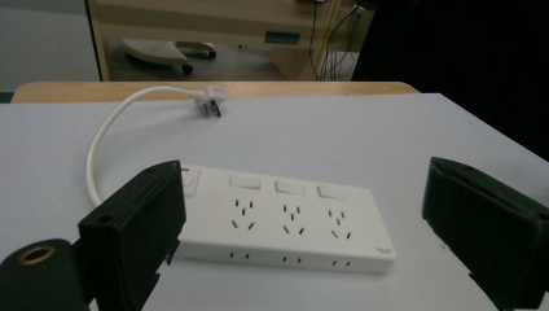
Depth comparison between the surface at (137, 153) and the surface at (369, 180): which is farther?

the surface at (369, 180)

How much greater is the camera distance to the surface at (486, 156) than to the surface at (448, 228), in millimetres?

392 mm

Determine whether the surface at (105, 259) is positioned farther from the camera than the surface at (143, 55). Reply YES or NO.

NO

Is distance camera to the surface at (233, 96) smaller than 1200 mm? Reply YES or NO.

YES

